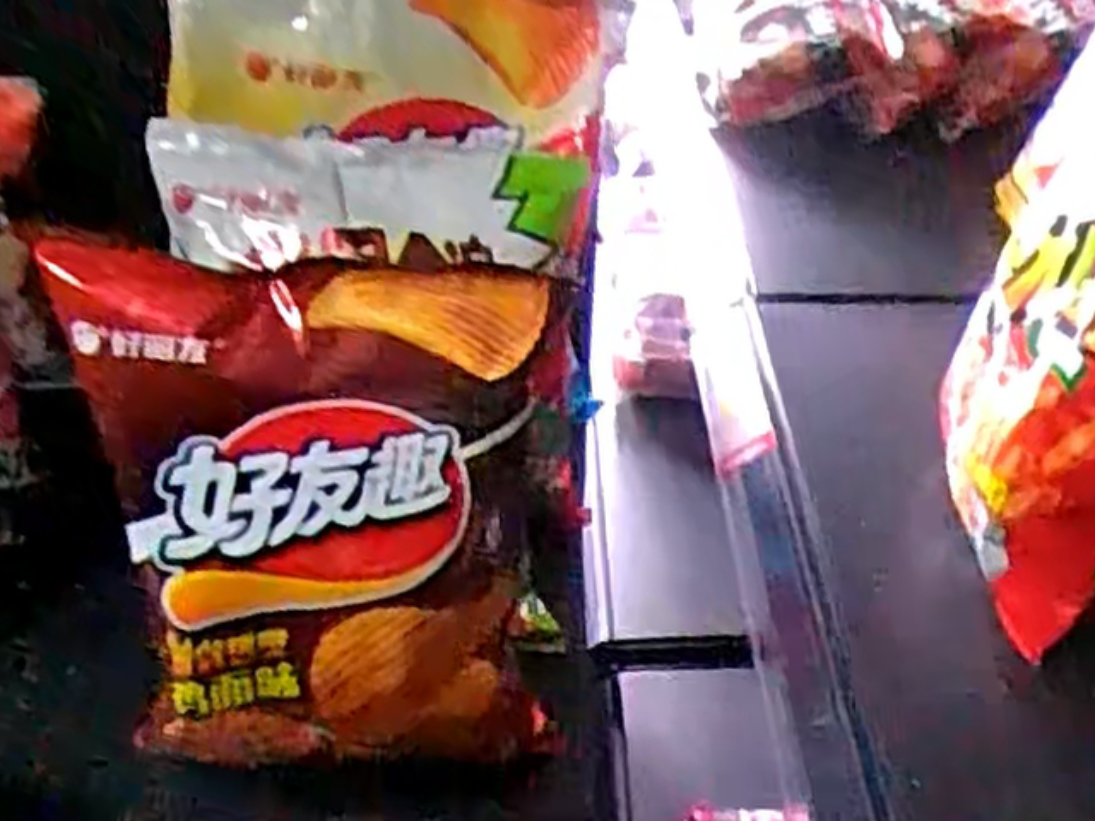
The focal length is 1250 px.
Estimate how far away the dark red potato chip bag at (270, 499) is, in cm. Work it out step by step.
Endpoints: (46, 297), (569, 297)
Real size: about 18.8 cm
Apparent size = 569 - 46 = 523 px
Depth = focal length * real size / apparent size = 1250 * 18.8 / 523 = 44.9 cm
